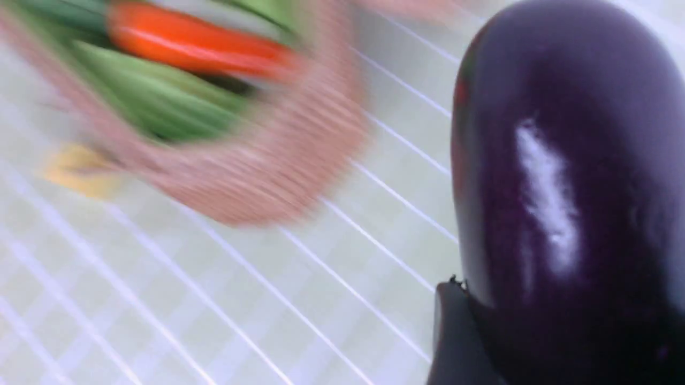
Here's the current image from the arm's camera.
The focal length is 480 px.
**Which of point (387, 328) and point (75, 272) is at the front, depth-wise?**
Point (387, 328).

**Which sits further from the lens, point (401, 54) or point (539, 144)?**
Point (401, 54).

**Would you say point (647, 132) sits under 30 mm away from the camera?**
No.

